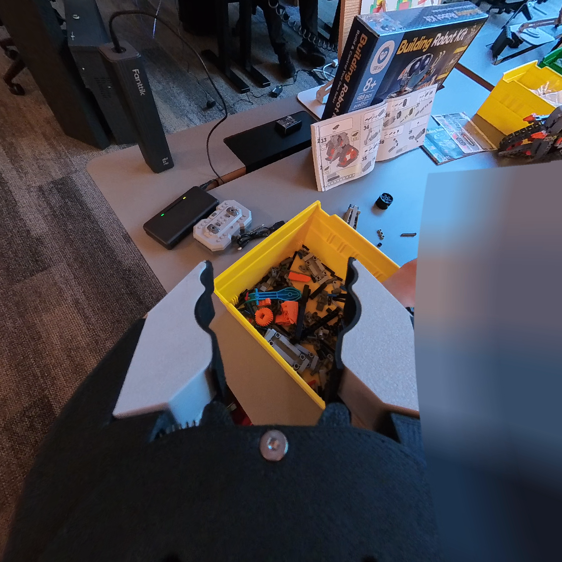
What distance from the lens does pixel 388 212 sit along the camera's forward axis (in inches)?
20.41

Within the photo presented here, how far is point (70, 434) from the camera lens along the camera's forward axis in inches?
2.20

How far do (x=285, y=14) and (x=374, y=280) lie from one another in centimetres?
324.4

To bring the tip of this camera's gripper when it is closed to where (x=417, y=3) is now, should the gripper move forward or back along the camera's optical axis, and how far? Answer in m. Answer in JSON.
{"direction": "forward", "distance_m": 0.339}

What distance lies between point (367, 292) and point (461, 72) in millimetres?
1314

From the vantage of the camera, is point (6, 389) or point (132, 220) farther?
point (6, 389)

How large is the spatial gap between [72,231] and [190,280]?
4.690 ft

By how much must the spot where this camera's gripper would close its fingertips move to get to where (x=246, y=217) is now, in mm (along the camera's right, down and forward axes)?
(-60, -97, 263)

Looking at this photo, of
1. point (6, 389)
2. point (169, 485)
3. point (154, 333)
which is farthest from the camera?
point (6, 389)

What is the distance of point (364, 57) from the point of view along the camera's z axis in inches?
14.94

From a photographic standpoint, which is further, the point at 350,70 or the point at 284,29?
the point at 284,29

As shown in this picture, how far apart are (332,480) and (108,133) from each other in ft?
6.316

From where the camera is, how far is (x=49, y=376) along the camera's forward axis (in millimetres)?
893

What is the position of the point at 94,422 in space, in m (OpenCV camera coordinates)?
(-0.046, 0.035, 0.058)

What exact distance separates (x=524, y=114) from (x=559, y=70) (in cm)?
30.2

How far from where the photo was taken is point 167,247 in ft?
1.291

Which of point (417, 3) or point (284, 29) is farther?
point (284, 29)

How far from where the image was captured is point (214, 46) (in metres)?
1.978

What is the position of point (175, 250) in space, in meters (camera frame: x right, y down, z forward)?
(-0.182, -0.053, 0.405)

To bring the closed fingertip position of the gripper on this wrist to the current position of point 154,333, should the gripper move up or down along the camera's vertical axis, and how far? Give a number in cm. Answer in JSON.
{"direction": "down", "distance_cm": 3.3}

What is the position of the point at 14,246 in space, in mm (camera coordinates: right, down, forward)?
(-1213, -159, 1072)

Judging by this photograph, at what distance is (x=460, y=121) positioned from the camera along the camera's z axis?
0.712 m

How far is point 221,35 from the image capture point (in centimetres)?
164.6

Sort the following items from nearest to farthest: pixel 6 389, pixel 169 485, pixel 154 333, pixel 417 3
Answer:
pixel 169 485
pixel 154 333
pixel 417 3
pixel 6 389

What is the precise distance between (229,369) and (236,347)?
1.28 inches

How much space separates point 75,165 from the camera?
1.300 metres

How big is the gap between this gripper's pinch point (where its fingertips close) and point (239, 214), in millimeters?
289
